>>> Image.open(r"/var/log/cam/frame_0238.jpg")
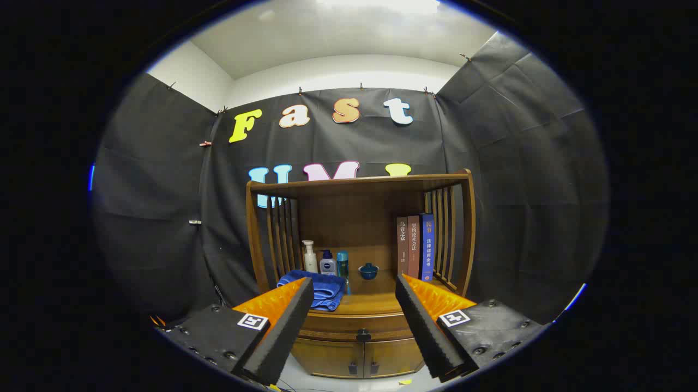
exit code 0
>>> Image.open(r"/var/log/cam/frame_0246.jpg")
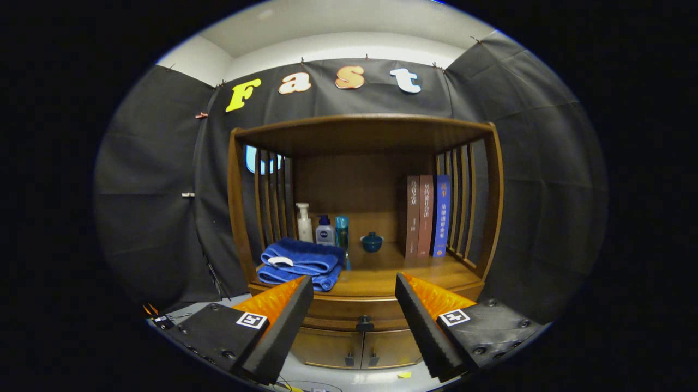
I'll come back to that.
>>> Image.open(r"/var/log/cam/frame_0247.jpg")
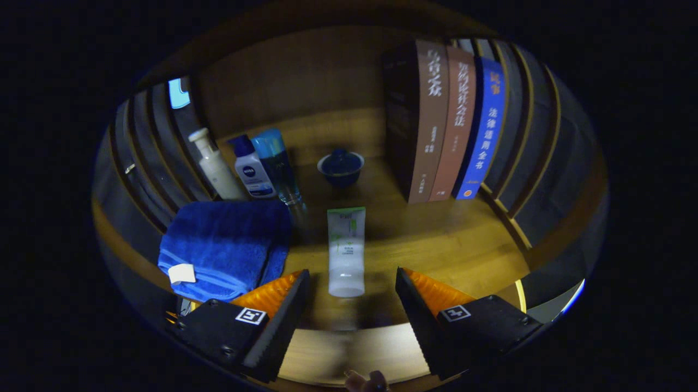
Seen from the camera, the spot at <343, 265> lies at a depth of 18.1 cm.
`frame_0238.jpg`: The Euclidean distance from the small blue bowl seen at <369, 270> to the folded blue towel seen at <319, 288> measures 23.7 cm.
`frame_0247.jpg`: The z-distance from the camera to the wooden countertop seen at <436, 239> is 21.8 cm.
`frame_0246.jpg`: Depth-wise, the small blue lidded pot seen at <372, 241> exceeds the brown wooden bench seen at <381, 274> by 16.0 cm.
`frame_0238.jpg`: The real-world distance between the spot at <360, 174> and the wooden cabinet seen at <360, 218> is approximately 46.8 cm.
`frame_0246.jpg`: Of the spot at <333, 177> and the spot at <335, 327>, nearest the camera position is the spot at <335, 327>.
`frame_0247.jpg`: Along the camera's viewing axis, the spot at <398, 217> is 25.5 cm out.
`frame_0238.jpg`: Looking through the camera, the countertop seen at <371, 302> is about 43.0 cm away.
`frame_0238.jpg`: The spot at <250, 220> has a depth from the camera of 38.9 cm.
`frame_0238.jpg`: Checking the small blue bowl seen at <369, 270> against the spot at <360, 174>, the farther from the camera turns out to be the spot at <360, 174>.
